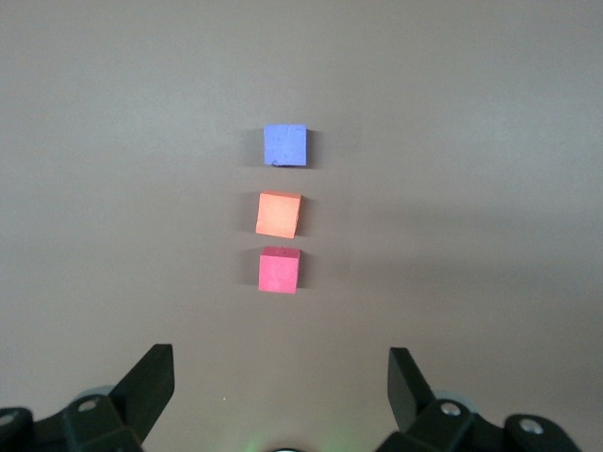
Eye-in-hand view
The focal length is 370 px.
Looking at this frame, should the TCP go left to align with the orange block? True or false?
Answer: True
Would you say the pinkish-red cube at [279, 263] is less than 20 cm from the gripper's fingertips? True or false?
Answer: False
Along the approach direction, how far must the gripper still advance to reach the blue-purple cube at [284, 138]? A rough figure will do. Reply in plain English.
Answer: 39 cm.
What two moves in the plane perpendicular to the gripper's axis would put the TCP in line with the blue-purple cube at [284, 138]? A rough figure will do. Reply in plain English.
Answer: It's 2 cm left and 16 cm up.
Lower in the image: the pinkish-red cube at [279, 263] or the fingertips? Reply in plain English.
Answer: In the image, the fingertips appear lower than the pinkish-red cube at [279, 263].
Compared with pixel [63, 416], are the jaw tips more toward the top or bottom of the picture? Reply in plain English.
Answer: The jaw tips are nearer the top of the picture than pixel [63, 416].
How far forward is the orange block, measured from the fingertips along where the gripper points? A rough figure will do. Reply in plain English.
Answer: I'd say 40 cm.
